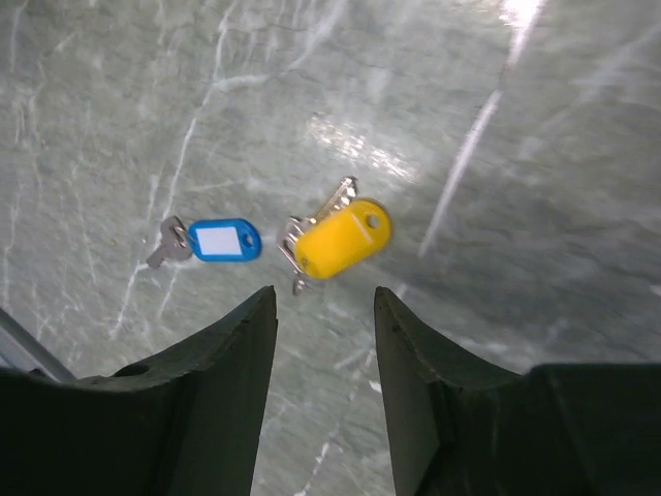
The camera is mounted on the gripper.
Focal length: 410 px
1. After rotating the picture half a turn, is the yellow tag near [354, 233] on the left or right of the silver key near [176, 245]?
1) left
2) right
1)
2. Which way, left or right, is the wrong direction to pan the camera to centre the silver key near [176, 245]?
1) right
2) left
1)
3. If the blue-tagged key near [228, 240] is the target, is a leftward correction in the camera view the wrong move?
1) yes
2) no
2)
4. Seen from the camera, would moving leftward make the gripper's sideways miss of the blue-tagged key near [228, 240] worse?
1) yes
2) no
2)
